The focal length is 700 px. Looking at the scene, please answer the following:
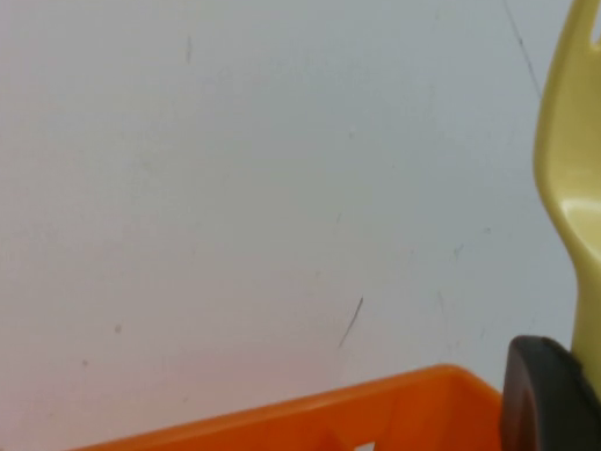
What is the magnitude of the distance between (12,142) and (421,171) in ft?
0.627

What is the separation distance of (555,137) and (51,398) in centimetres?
21.5

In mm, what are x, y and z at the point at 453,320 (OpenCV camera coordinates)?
(88, 55, 402)

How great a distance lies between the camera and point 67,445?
0.914 ft

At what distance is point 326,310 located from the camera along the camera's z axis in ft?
1.110

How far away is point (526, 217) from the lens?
0.409 meters

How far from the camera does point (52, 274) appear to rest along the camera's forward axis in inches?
9.88

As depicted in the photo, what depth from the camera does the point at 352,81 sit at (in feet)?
0.987

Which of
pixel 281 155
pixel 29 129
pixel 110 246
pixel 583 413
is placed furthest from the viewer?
pixel 281 155

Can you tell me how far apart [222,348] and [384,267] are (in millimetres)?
94

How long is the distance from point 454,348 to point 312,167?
0.170 meters

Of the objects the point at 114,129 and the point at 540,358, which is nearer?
the point at 540,358

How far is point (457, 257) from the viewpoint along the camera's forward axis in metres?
0.385

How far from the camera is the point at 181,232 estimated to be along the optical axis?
0.904 ft

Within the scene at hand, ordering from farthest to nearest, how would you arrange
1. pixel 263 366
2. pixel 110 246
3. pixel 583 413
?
pixel 263 366 > pixel 110 246 > pixel 583 413

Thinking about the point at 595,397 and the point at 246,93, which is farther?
the point at 246,93

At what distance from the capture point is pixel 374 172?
1.067ft

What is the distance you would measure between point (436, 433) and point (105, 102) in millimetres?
204

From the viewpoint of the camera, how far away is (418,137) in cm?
33.4

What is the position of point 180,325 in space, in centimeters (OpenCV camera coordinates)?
(-4.9, 4.1, 29.1)

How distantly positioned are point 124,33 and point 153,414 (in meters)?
0.156

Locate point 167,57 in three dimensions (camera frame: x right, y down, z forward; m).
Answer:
(-0.047, -0.060, 0.250)

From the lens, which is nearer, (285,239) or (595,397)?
(595,397)
